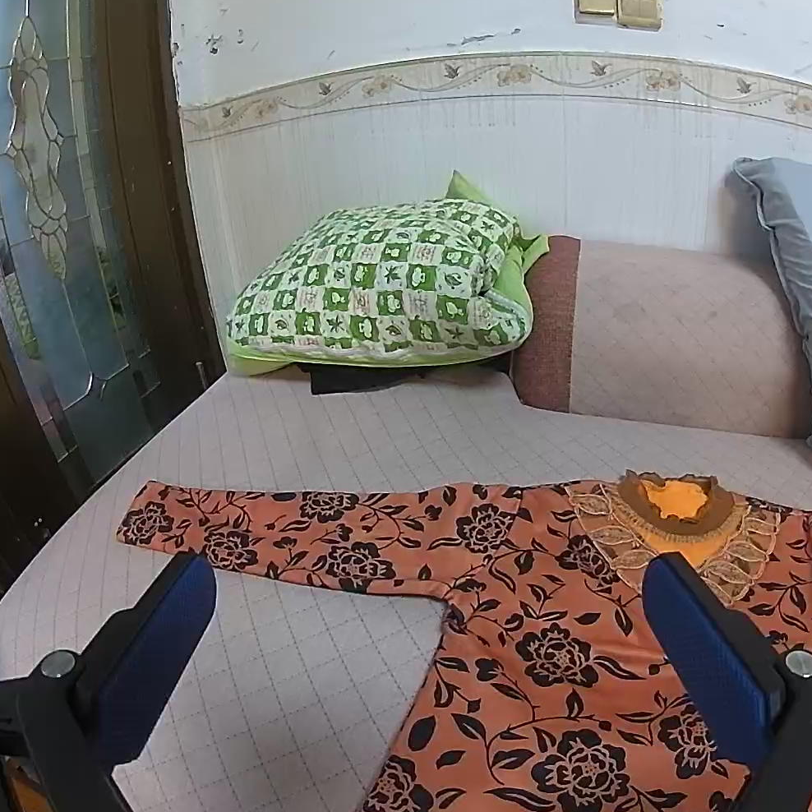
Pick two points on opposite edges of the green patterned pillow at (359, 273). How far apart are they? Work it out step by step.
Real span ≈ 48.0 cm
Opposite edges: (255, 278), (530, 265)
Span in pixels = √((530 - 255)² + (278 - 265)²) = 275 px
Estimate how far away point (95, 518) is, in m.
0.581
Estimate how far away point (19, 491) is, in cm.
75.7
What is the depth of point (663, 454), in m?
0.659
